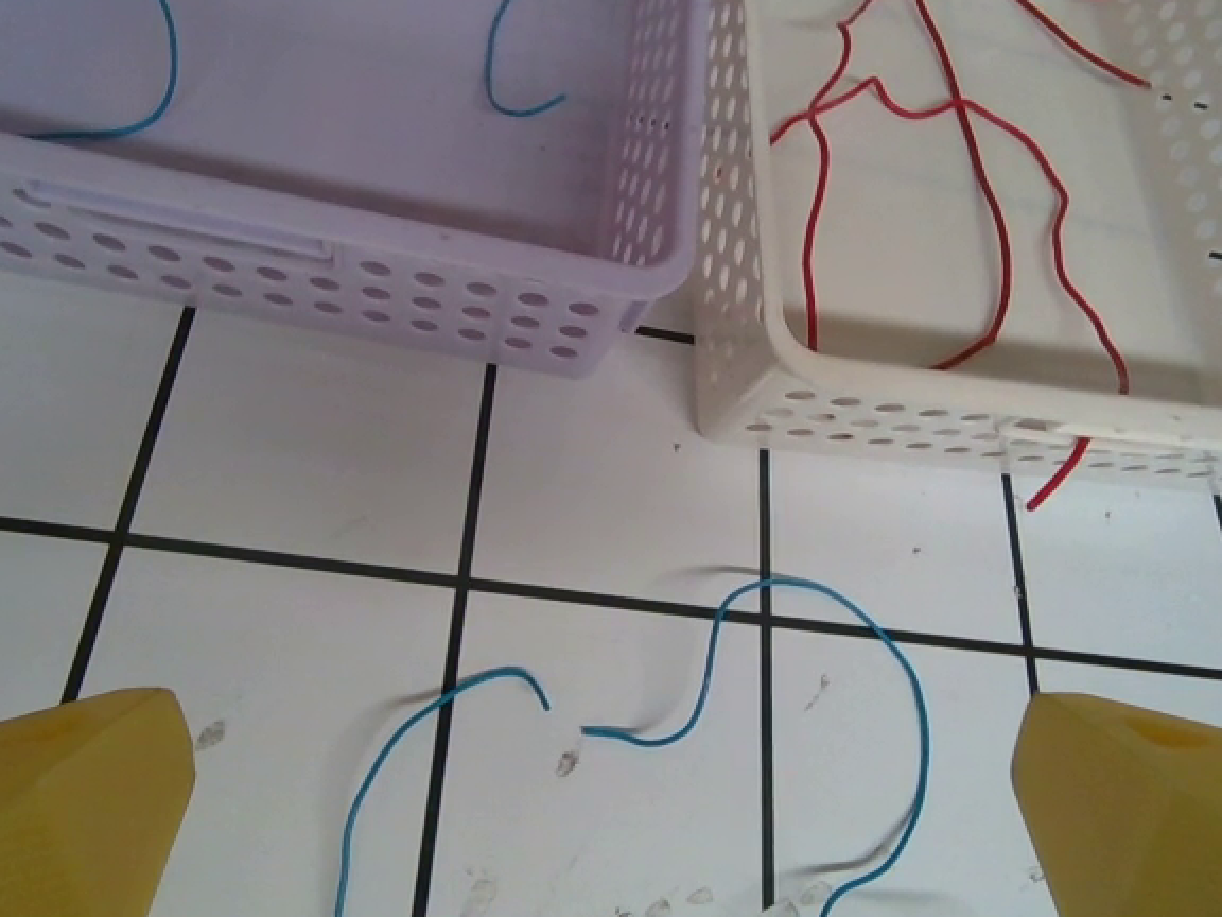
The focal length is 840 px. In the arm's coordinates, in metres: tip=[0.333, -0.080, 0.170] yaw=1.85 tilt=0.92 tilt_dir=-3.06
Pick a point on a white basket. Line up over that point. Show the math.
White basket: pixel (1167, 168)
Where the gripper would land: (454, 782)
Error right in the picture ≈ 0.311 m
Error up in the picture ≈ 0.269 m
Picture right, in the arm's axes = (cos(yaw), sin(yaw)) = (cos(1.85), sin(1.85)) = (-0.276, 0.961)
Picture up, in the arm's axes = (-sin(yaw), cos(yaw)) = (-0.961, -0.276)
Move = error right × picture right + error up × picture up = 0.311 × (-0.276, 0.961) + 0.269 × (-0.961, -0.276) = (-0.344, 0.225) m
New position = tip + move = (0.333, -0.080) + (-0.344, 0.225) = (-0.011, 0.145) m
Distance to move = √((-0.344)² + 0.225²) = 0.411 m
Lined up already (within 0.02 m)? 0.411 ≥ 0.02, so no
